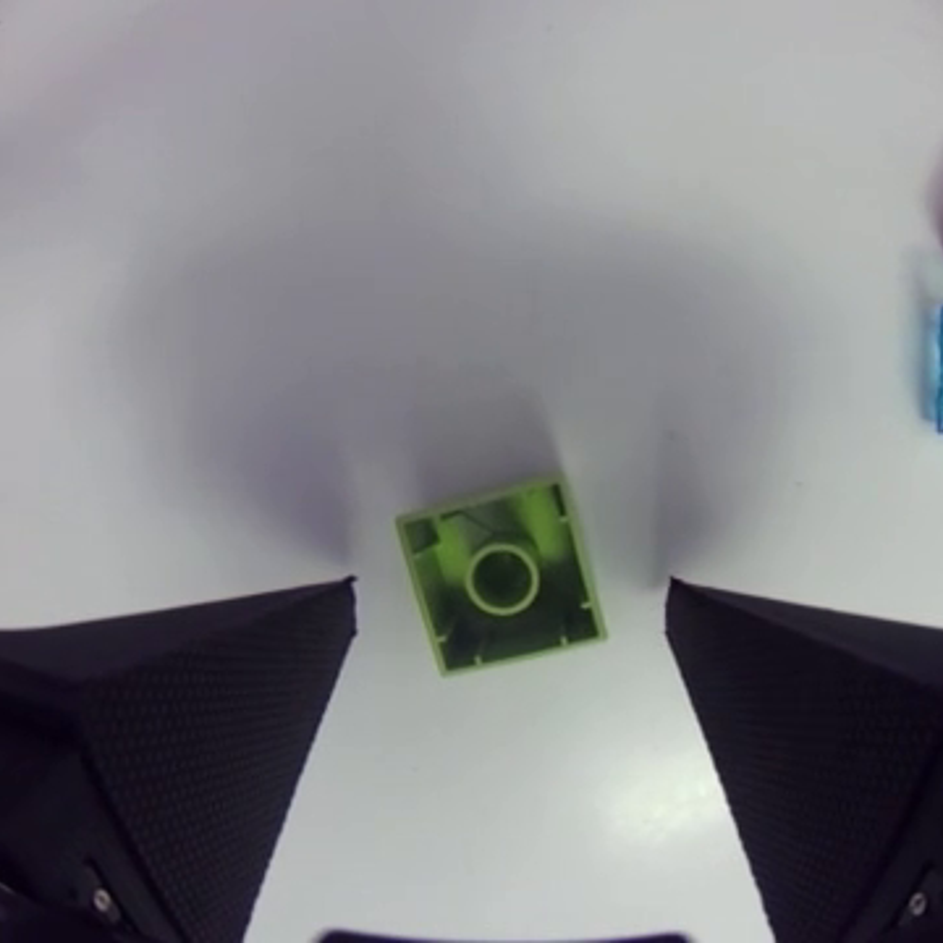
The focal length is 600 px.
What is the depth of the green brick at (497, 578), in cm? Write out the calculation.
True size ~ 3.2 cm
Edge pixels: (418, 598), (586, 556)
Size in the image = sqrt((586 - 418)**2 + (598 - 556)**2) = 173 px
Depth = focal length * true size / size in the image = 600 * 3.2 / 173 = 11.1 cm
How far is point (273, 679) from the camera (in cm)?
7.8
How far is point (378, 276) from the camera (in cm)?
12.9
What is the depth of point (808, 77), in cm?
12.2
